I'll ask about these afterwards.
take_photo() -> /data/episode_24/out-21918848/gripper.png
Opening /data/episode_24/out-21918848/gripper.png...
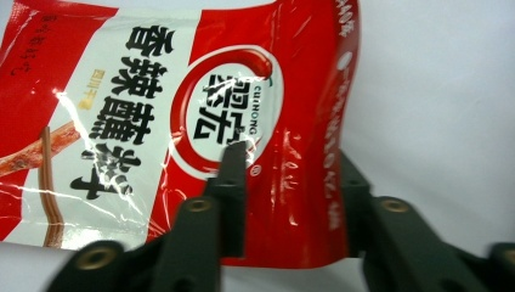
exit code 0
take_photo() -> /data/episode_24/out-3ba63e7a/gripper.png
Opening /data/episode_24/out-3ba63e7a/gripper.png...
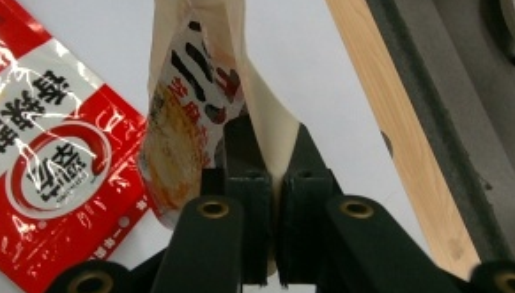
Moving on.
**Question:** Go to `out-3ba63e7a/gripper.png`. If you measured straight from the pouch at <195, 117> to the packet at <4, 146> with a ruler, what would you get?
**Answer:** 22.4 centimetres

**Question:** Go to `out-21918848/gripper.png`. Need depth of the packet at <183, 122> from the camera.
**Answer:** 13.7 centimetres

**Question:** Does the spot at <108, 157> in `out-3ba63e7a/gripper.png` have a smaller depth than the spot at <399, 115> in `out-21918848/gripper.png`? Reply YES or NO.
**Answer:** NO

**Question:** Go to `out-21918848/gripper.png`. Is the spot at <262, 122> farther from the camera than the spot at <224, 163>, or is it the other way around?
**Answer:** the spot at <262, 122>

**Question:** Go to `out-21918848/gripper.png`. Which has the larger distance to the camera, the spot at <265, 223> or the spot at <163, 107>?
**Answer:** the spot at <163, 107>

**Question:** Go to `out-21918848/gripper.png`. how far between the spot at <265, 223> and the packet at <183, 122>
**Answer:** 7.4 centimetres

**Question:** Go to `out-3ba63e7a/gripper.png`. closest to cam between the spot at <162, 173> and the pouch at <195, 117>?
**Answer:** the pouch at <195, 117>

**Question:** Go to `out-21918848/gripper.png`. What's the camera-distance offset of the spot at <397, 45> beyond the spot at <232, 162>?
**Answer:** 6.9 centimetres

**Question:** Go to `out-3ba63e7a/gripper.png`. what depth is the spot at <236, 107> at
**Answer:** 10.4 centimetres

